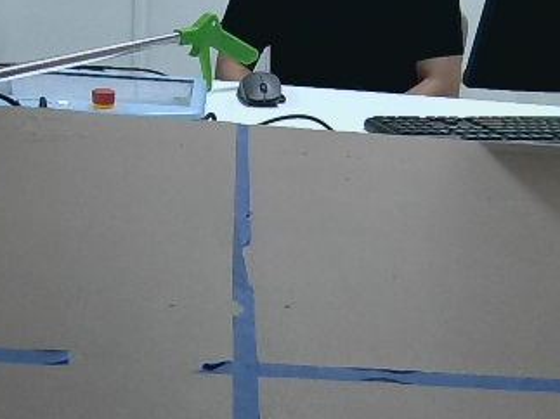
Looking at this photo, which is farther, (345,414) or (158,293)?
(158,293)

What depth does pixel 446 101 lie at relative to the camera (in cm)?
138.4

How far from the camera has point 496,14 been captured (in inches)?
29.18

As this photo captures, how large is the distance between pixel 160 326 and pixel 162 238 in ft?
0.334

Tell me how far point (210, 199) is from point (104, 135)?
15.5cm

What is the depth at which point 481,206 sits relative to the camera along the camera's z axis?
555 mm

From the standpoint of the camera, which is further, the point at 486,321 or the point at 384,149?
the point at 384,149

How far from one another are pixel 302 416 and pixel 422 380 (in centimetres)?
6.1

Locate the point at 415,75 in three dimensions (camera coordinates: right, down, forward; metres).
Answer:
(0.272, -0.270, 1.651)

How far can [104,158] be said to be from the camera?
1.885 feet

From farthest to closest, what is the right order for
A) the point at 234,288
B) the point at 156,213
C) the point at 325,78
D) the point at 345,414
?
1. the point at 325,78
2. the point at 156,213
3. the point at 234,288
4. the point at 345,414

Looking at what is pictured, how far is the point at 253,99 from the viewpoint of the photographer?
4.024 feet

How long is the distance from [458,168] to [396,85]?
3.456 ft

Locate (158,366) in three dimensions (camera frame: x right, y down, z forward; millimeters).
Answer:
(-50, 64, 323)

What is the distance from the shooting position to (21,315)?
35.0 centimetres

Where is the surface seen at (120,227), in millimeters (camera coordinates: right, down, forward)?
(-92, 11, 459)

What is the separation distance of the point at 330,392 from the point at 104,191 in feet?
0.822

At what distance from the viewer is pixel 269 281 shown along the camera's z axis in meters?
0.411

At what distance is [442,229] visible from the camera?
0.507 m

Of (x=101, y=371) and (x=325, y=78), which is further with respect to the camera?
(x=325, y=78)

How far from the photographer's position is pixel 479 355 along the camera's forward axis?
1.173 ft

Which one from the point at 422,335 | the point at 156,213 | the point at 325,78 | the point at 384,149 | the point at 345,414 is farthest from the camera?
the point at 325,78

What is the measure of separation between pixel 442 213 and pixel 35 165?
0.910 feet
